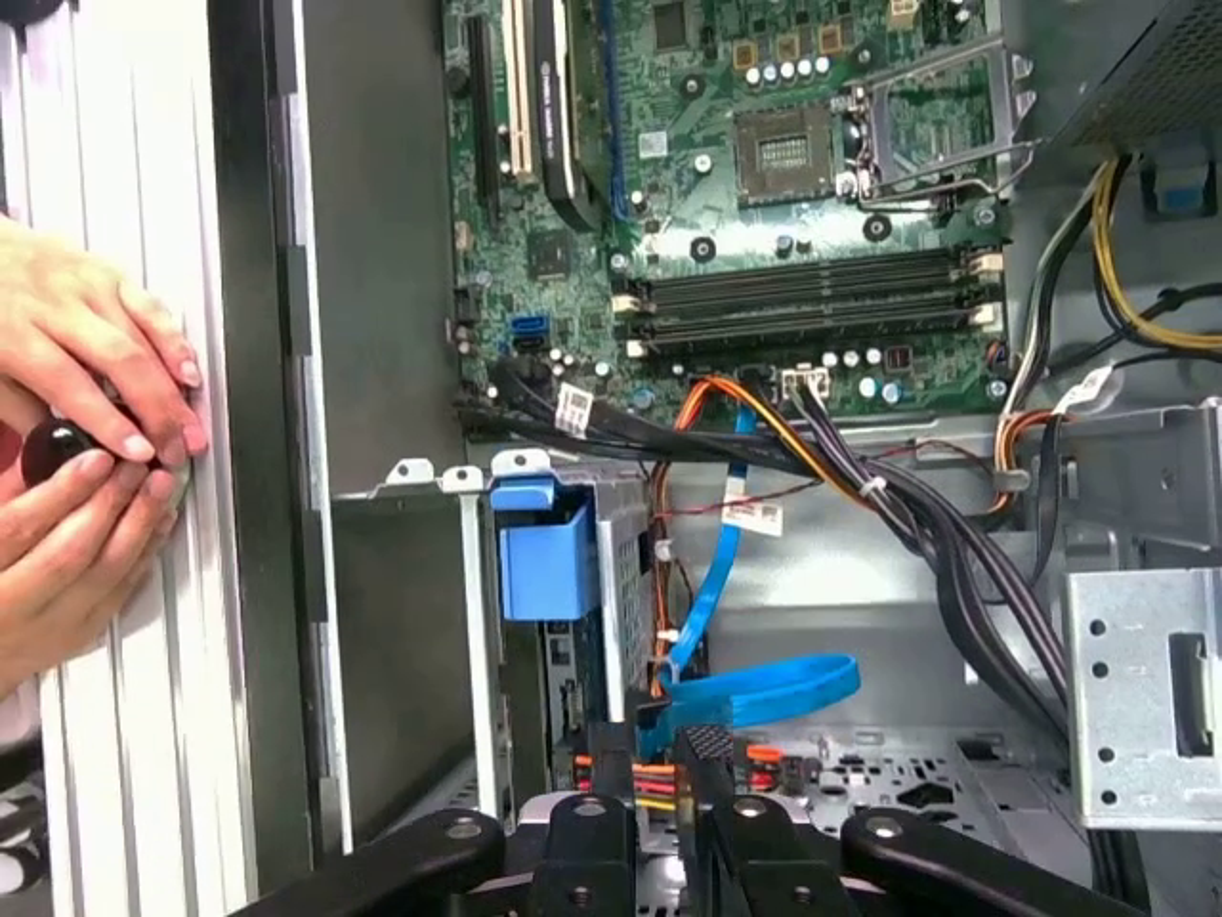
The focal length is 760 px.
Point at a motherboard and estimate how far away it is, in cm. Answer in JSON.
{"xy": [701, 186], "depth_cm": 34.4}
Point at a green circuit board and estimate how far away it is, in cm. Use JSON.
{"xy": [697, 62], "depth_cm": 34.4}
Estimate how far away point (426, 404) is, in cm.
32.7
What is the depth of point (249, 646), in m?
0.21
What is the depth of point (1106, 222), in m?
0.29
